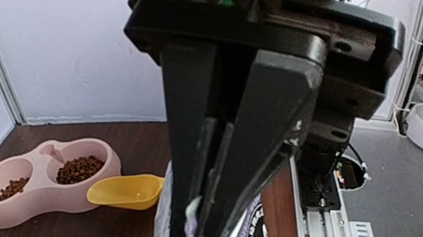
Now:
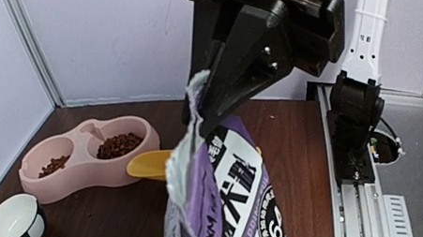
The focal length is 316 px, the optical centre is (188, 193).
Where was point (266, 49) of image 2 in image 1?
moved
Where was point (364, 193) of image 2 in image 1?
[330, 220]
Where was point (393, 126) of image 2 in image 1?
[359, 151]
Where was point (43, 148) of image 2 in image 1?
[2, 169]
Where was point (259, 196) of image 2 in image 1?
moved
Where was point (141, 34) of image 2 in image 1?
[105, 52]
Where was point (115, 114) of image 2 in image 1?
[76, 135]
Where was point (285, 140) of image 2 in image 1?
hidden
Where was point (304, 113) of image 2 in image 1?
hidden
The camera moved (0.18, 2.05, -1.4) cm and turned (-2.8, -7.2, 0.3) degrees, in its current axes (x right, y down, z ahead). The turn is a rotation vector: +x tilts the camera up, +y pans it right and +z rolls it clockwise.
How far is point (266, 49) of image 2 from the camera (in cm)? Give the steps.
Match in image 1: it moved, so can't triangulate
Depth by eye: about 15.8 cm
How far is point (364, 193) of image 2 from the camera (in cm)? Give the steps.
Match in image 1: (330, 220)
Lens distortion: too large to triangulate
Depth by eye: about 46.2 cm
